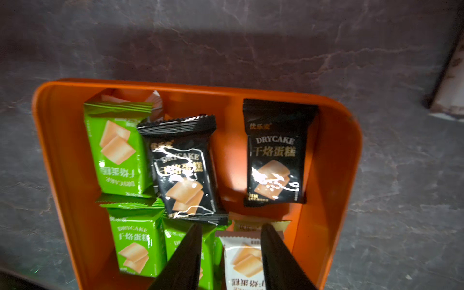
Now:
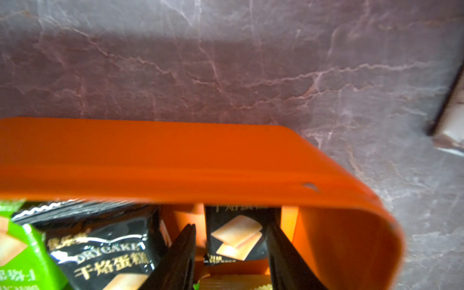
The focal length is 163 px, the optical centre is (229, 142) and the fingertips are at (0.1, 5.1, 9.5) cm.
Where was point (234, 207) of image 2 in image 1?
[269, 153]
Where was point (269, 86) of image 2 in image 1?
[291, 64]
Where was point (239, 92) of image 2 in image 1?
[269, 68]
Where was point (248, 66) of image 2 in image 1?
[276, 50]
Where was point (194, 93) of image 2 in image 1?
[238, 68]
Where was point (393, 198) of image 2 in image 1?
[397, 164]
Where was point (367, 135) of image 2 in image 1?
[370, 105]
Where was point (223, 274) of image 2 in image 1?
[255, 216]
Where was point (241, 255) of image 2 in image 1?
[273, 195]
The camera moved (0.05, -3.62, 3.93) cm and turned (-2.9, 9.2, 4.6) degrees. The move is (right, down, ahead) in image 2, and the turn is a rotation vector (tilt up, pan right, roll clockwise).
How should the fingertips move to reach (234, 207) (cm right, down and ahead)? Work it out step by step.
In image 1: (269, 153)
Lens distortion: small
Corrected for the turn = (269, 153) rotated by (2.9, -9.2, -4.6) degrees = (242, 142)
Parallax in y = 142 − 207 = -65 px
Pixels from centre = 142 − 142 = 0 px
Depth = (focal length × move down − pixels from centre × move ahead) ÷ parallax = (163 × (-3.62) − 0 × 3.93) ÷ (-65) = (-590.06 − 0) ÷ (-65) = -590.06 ÷ (-65) = 9.1 cm
Right of the camera ≈ 0.3 cm
Down from the camera ≈ 3.4 cm
Offset = (right, down, depth) − fingertips = (0.3, 3.4, 9.1) − (0.1, 5.1, 9.5) = (0.2, -1.7, -0.4) cm
Between the fingers? maybe
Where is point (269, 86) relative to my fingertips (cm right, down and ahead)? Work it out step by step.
In image 1: (291, 64)
Lens distortion: small, but non-square pixels can throw off triangulation
Estimated depth ≈ 8.7 cm
Right of the camera ≈ 2.1 cm
Down from the camera ≈ -2.8 cm
Offset = (right, down, depth) − fingertips = (2.1, -2.8, 8.7) − (0.1, 5.1, 9.5) = (2.0, -7.9, -0.8) cm
Between the fingers? no
